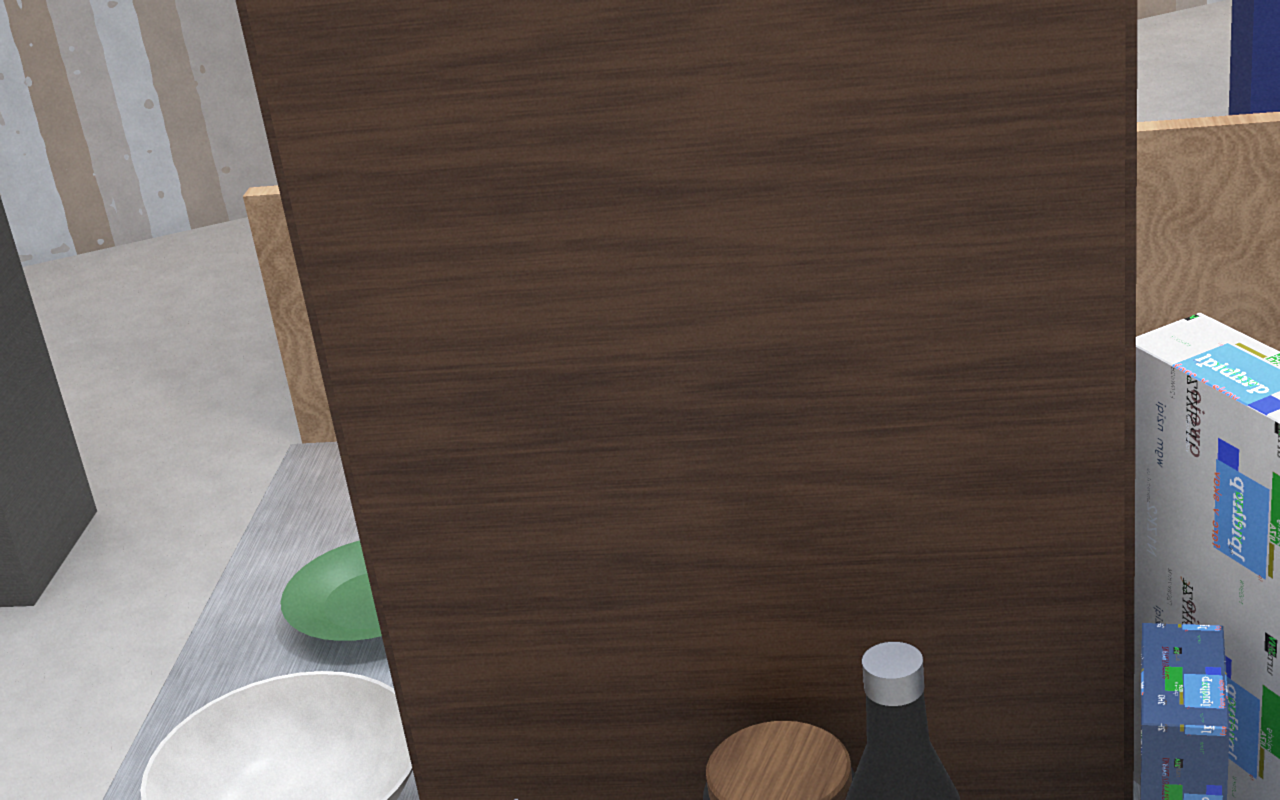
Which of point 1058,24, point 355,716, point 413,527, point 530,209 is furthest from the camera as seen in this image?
point 355,716

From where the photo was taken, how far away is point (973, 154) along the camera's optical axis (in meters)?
0.931

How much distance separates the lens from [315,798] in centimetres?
125.1

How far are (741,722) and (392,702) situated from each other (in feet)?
0.885

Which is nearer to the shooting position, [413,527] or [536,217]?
[536,217]

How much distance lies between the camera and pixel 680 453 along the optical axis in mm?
1032

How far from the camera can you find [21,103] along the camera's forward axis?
13.820ft

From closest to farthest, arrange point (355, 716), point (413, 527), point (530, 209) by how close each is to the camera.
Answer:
1. point (530, 209)
2. point (413, 527)
3. point (355, 716)

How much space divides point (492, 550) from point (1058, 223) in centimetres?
36.7

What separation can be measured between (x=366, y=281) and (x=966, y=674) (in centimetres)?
41.0

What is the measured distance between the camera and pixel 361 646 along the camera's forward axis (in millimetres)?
1405

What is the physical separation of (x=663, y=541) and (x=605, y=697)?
11.9 cm

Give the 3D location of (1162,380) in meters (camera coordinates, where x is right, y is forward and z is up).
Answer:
(0.283, 1.016, 0.011)

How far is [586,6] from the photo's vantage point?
91.3cm

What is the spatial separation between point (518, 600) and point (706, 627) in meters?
0.110

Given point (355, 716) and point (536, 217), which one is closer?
point (536, 217)

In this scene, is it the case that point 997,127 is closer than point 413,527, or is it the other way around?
point 997,127

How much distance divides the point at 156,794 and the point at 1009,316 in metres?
0.634

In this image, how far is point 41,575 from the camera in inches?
122.12

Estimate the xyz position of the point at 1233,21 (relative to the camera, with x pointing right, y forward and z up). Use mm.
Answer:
(1171, 3709, 747)

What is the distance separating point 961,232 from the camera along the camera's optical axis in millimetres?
952

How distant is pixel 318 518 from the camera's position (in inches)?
62.03

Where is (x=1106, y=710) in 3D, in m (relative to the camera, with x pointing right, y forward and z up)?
(0.270, 1.089, -0.180)
